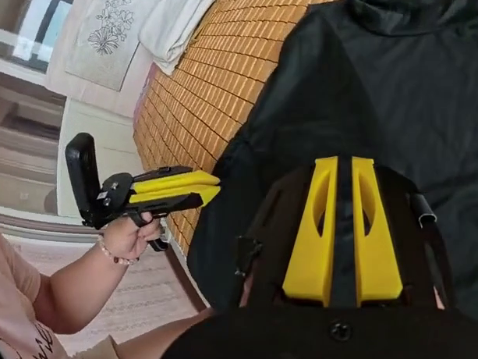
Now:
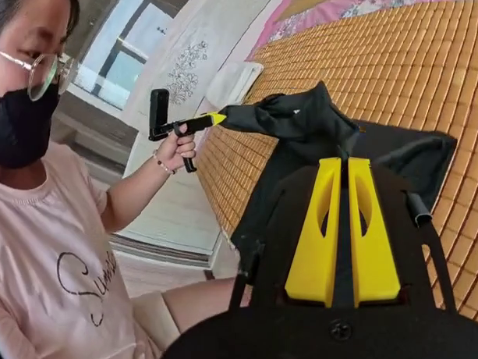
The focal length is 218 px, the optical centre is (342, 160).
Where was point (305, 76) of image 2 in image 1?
[289, 2]
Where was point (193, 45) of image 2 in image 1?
out of view
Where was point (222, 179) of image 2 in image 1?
[166, 158]
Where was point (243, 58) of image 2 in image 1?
out of view
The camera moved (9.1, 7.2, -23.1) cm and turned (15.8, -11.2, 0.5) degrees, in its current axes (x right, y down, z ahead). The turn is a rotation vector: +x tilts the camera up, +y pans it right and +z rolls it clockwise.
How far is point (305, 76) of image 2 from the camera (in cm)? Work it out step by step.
In image 1: (289, 2)
Lens distortion: too large to triangulate
Depth by eye: about 67.7 cm
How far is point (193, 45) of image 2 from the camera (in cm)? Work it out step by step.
In image 1: out of view, so can't triangulate
Depth by eye: about 105.0 cm
